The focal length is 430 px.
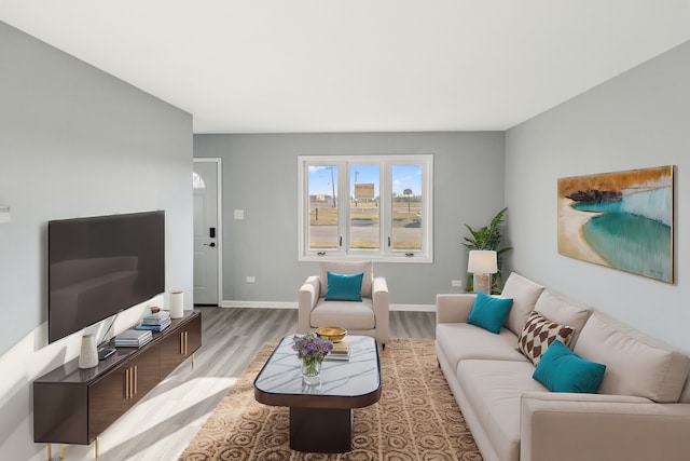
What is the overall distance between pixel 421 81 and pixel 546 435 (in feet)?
8.71

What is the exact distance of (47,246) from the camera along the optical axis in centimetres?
263

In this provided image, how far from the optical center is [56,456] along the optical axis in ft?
8.73

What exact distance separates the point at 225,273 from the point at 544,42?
5.10 m

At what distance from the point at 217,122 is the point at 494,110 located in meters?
3.26

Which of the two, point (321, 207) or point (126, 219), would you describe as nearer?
point (126, 219)

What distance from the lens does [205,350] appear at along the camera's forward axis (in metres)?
4.56

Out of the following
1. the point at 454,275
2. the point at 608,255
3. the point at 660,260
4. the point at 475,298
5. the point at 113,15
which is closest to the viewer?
the point at 113,15

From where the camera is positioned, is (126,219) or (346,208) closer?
(126,219)

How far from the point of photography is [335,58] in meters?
2.96

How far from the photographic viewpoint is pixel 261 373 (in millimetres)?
2920

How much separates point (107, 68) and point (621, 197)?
3.99m

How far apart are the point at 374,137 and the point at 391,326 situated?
2.61m

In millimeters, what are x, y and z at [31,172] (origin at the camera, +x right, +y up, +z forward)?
(-1875, 349, 2574)

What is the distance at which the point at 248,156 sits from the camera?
621cm

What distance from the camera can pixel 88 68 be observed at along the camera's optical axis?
310cm

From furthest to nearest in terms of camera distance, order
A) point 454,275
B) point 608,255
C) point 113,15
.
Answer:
point 454,275
point 608,255
point 113,15

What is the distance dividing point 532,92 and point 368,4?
7.55 feet

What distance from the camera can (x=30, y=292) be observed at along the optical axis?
2.57m

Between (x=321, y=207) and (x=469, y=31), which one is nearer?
(x=469, y=31)

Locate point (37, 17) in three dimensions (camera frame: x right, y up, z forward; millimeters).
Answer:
(-1654, 1141, 2311)

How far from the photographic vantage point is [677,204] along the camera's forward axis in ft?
8.87

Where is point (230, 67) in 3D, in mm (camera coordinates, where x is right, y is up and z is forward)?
(-845, 1198, 3164)
